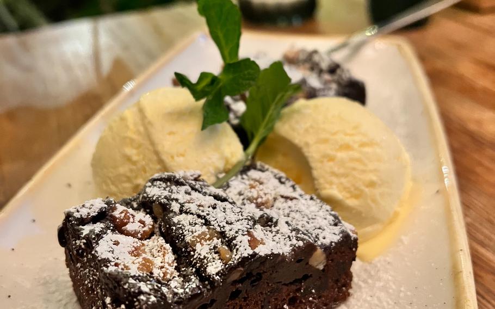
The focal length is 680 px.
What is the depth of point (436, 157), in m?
0.268
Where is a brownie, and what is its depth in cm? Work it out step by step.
Pixel: (322, 76)
Endpoints: (283, 57), (365, 96)
Apparent size = √((365 − 283)² + (96 − 57)²) = 91 px
True size ≈ 4.1 cm
Depth = focal length × true size ÷ apparent size = 680 × 4.1 ÷ 91 = 30.6 cm
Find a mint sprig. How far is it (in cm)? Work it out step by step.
Pixel: (262, 111)
Endpoints: (220, 186), (283, 66)
Apparent size = √((283 − 220)² + (186 − 66)²) = 136 px
True size ≈ 5.2 cm
Depth = focal length × true size ÷ apparent size = 680 × 5.2 ÷ 136 = 26.0 cm
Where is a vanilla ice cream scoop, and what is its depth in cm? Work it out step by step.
Pixel: (342, 159)
Endpoints: (281, 115), (400, 203)
Apparent size = √((400 − 281)² + (203 − 115)²) = 148 px
True size ≈ 5.6 cm
Depth = focal length × true size ÷ apparent size = 680 × 5.6 ÷ 148 = 25.7 cm
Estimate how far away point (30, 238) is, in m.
0.244
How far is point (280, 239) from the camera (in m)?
0.208
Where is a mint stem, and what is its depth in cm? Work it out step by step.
Pixel: (239, 164)
Endpoints: (217, 187), (260, 140)
Apparent size = √((260 − 217)² + (187 − 140)²) = 64 px
True size ≈ 2.4 cm
Depth = focal length × true size ÷ apparent size = 680 × 2.4 ÷ 64 = 25.5 cm
